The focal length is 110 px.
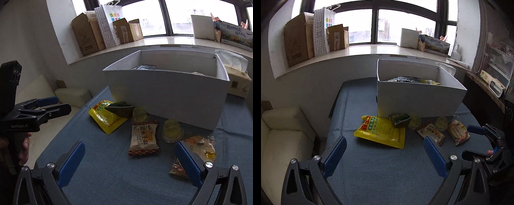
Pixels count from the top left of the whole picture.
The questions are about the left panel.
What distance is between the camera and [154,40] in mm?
584

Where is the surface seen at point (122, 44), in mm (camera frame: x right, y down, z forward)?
(-39, -475, 790)

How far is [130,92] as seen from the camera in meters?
0.261

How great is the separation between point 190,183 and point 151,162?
8.4cm

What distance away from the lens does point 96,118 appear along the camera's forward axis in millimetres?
294

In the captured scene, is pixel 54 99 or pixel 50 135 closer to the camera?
pixel 54 99

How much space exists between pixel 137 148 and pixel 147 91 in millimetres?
119

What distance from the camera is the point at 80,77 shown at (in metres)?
0.828

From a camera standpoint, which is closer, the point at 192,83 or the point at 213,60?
the point at 192,83

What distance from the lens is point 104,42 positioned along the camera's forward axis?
31.56 inches

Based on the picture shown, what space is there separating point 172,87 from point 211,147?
132 millimetres

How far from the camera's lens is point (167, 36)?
0.721m

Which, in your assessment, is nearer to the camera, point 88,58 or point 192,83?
point 192,83

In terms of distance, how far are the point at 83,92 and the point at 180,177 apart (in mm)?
867

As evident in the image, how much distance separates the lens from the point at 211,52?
292mm

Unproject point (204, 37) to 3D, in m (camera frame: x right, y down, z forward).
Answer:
(0.517, -0.462, 0.496)

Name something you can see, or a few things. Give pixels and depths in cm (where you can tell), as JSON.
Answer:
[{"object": "tissue pack", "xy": [237, 80]}, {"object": "dark green packet", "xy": [121, 109], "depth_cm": 25.5}, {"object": "striped packet", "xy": [143, 138], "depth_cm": 19.4}, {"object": "yellow bag", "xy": [106, 116], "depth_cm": 28.7}]

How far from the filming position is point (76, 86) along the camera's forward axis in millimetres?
944
